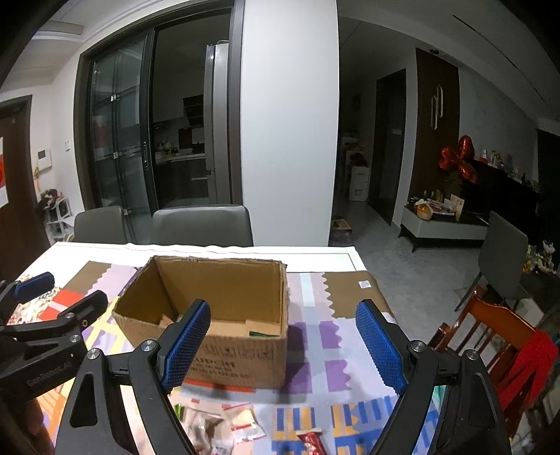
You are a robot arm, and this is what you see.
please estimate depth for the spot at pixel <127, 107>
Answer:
around 110 cm
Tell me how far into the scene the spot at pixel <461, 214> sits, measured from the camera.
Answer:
around 188 cm
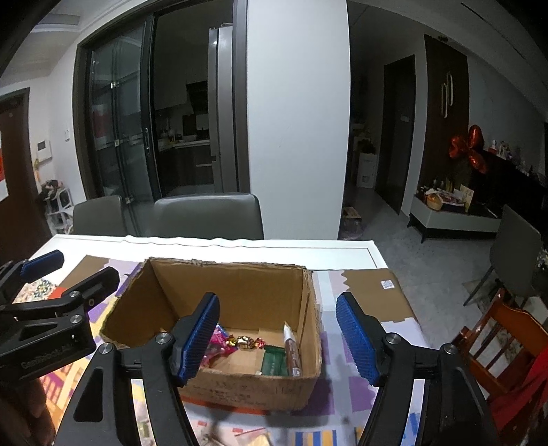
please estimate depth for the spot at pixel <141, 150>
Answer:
around 136 cm
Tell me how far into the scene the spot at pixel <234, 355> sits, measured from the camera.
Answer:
around 29 cm
